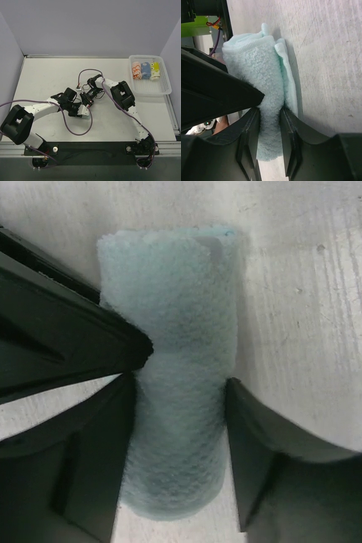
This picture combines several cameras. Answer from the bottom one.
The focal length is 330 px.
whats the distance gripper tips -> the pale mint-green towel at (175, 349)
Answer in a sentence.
Right now, the pale mint-green towel at (175, 349) is 0.019 meters from the gripper tips.

